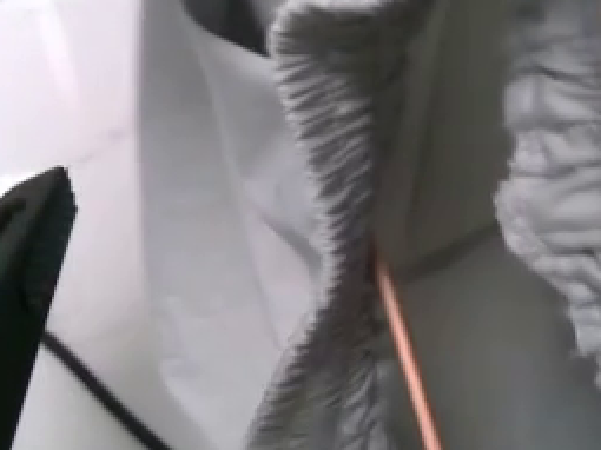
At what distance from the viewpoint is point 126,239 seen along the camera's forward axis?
1308 mm

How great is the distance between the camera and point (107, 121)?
4.754ft

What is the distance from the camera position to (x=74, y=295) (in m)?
1.243

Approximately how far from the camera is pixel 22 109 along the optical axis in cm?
144.3

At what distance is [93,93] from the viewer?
4.862 feet

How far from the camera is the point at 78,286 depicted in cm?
125.8

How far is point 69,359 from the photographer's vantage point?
1187 mm
